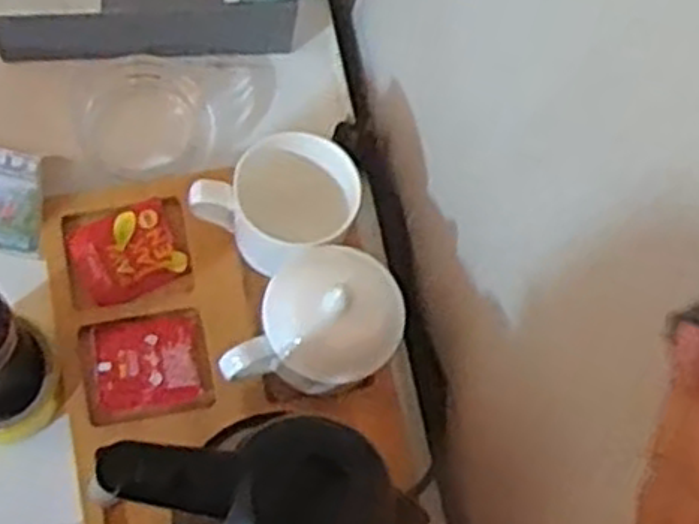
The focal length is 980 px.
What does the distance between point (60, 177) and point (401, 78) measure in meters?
0.275

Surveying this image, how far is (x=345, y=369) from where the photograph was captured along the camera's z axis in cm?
64.3

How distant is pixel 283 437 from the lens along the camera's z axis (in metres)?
0.505

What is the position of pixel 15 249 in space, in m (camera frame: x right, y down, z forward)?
(-0.265, -0.011, 0.750)

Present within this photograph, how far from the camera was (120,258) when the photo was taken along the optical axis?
0.729m

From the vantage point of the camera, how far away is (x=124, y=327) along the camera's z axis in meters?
0.715

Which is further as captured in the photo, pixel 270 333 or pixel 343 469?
pixel 270 333

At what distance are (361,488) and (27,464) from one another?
0.326 m

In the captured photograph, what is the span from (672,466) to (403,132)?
0.432 metres

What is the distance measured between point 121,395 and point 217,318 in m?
0.092

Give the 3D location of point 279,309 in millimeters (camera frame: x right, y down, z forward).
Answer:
(-47, 31, 638)

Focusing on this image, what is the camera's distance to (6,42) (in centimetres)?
77.3

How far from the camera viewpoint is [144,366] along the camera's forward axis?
70.6 cm

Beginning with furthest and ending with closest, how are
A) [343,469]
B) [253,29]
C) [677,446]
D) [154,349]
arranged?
[253,29] → [154,349] → [343,469] → [677,446]

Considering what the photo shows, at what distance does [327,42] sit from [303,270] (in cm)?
28.7

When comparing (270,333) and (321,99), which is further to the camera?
(321,99)

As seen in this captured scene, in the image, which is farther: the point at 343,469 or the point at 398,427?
the point at 398,427

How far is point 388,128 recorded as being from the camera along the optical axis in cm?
77.7

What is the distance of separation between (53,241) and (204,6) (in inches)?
8.52

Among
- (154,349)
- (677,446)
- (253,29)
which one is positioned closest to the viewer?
(677,446)

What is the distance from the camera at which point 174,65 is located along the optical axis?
779 millimetres

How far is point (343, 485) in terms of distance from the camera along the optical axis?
0.501 metres

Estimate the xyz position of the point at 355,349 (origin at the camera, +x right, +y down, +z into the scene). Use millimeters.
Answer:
(3, 57, 639)
